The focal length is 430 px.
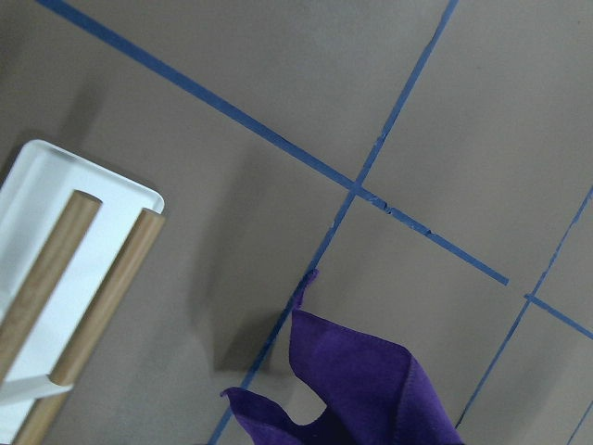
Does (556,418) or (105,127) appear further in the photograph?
(556,418)

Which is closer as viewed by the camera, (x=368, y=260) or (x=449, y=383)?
(x=368, y=260)

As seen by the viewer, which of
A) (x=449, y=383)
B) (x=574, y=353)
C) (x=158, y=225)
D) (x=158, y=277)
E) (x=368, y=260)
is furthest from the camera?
(x=574, y=353)

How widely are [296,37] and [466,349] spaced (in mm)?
493

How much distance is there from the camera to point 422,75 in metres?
0.45

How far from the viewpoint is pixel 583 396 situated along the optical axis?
0.86m

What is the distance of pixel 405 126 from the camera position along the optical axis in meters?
0.46

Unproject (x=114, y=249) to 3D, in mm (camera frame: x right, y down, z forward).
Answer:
(-152, 21, 358)

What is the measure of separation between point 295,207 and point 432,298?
0.25 meters

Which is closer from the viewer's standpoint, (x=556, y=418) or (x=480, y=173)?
(x=480, y=173)

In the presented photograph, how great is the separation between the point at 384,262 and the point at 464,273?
143 mm

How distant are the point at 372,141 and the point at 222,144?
0.529ft

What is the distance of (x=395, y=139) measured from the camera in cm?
46.1

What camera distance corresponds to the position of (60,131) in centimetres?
31.8

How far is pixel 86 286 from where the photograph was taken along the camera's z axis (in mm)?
357

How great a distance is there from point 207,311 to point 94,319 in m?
0.16

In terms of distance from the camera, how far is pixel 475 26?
46.6 cm

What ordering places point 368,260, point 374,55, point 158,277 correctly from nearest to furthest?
point 158,277 < point 374,55 < point 368,260

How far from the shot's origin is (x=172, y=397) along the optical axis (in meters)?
0.43

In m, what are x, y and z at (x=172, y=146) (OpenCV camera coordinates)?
(-0.103, -0.065, 0.358)

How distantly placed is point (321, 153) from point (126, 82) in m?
0.19

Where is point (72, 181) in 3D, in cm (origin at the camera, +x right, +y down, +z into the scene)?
(-17.1, -3.3, 32.9)

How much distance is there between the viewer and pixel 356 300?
503 millimetres
